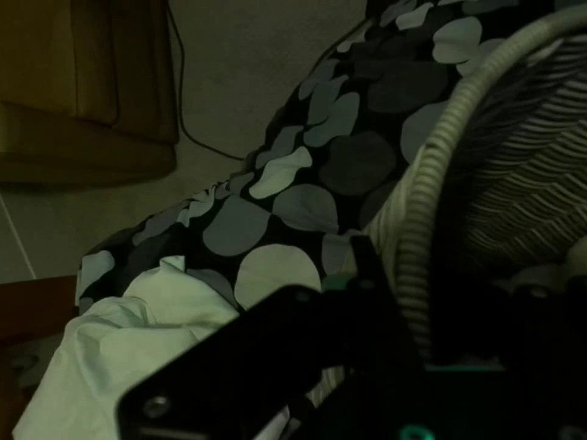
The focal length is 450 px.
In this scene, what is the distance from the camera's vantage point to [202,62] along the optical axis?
1.475 metres

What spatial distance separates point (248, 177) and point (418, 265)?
465mm

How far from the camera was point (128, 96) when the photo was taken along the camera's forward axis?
130.2 cm

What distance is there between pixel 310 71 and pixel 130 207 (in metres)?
0.804

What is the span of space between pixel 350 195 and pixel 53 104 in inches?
41.03

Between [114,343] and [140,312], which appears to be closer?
[114,343]

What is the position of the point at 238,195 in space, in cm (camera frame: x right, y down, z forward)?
(-6.8, -3.1, 55.7)

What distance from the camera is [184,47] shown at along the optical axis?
150.8 cm

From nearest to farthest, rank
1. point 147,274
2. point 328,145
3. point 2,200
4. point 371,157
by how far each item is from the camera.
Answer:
point 371,157, point 328,145, point 147,274, point 2,200

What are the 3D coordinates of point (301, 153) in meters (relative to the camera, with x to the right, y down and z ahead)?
(0.010, -0.076, 0.516)

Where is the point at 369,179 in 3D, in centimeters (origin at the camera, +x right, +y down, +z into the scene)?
(7.6, -4.1, 44.7)

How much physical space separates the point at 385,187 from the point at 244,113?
103.9 cm

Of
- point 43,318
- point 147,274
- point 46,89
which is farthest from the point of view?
point 46,89

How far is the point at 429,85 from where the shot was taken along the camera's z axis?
43.9 centimetres

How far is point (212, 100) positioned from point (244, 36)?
22.2cm

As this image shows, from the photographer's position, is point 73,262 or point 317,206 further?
point 73,262

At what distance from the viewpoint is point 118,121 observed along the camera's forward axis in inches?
49.21

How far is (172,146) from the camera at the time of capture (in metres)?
1.505

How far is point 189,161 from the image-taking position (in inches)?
58.98

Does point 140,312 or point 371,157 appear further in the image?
point 140,312

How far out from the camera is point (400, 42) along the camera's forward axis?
50.5 centimetres

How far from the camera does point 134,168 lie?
53.44 inches

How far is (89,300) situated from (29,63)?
0.927 m
